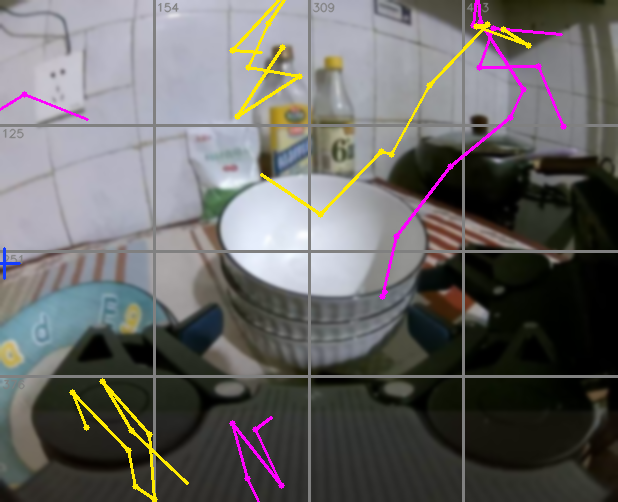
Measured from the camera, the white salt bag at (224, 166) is 408 mm away.
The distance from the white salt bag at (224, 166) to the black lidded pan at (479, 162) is 421 mm.
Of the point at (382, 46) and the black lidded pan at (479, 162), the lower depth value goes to the black lidded pan at (479, 162).
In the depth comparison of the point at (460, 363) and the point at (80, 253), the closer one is the point at (460, 363).
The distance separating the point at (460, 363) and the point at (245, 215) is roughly 151 mm.
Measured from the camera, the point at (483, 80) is 717 mm away.
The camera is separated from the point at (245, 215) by 184 mm.
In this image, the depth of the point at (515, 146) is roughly 416 mm.
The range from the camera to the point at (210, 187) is 406 mm.
